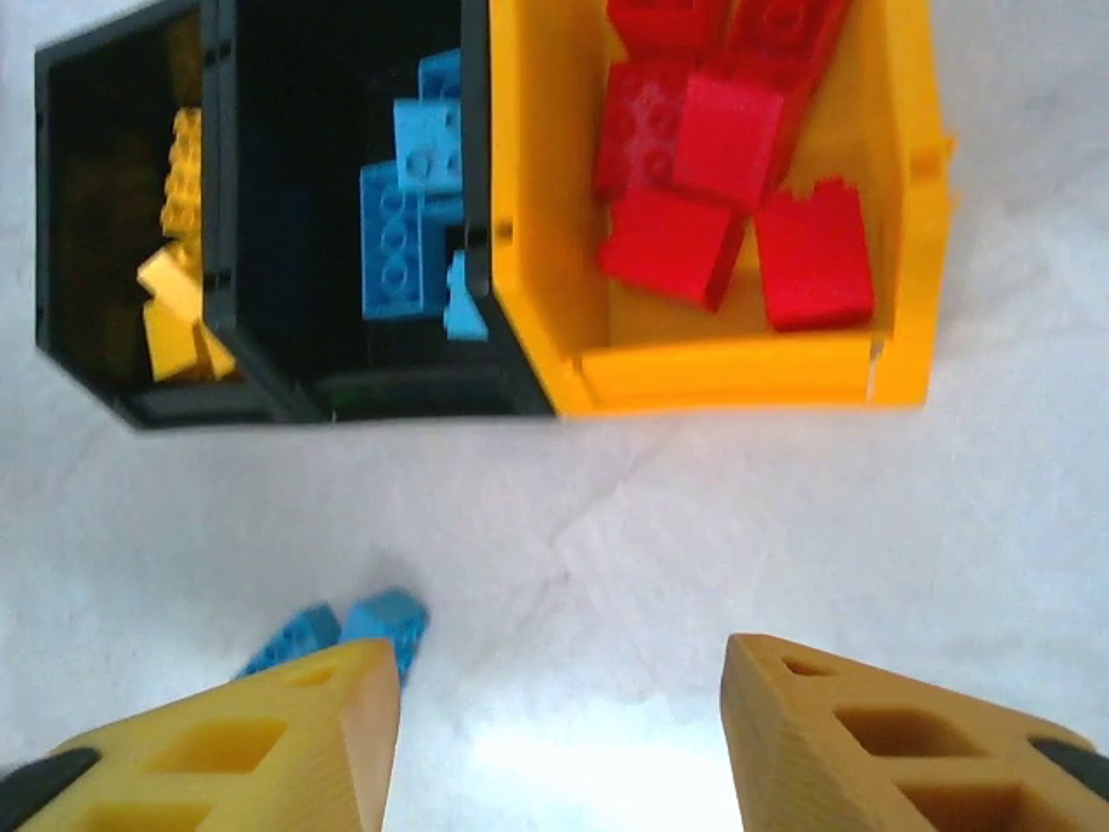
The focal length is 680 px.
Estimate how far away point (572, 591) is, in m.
0.282
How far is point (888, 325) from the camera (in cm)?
19.4
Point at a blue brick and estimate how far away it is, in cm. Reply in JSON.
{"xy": [402, 243], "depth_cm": 28.9}
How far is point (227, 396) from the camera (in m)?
0.308
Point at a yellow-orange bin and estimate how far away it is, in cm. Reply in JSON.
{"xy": [586, 354], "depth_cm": 23.4}
